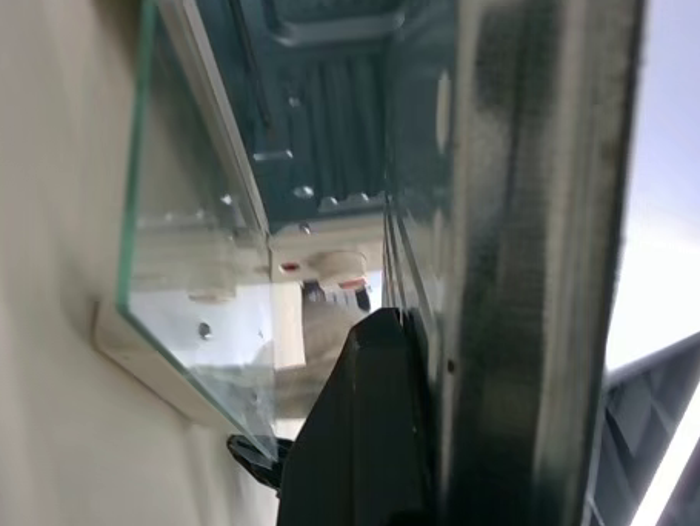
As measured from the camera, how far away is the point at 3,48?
152 millimetres

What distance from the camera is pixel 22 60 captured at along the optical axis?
15.9 centimetres

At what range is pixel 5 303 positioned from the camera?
0.143m

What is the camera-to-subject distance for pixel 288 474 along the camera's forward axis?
6.4 centimetres

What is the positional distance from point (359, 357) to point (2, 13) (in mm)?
140

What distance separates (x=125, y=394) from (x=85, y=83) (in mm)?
100

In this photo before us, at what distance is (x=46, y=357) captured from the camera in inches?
6.19

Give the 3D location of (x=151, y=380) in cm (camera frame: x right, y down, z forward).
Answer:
(-7.0, 4.2, 21.3)

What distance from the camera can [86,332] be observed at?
0.177 m

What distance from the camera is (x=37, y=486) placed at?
14.8 centimetres

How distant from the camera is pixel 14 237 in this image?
0.149 m

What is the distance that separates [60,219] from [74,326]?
0.030m

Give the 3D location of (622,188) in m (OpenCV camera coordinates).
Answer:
(0.023, -0.006, 0.051)

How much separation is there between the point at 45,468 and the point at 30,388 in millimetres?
21

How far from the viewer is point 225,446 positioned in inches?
12.11

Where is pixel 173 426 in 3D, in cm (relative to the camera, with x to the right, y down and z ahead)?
(-7.1, 6.6, 24.3)

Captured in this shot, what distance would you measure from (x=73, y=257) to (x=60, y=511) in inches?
2.70
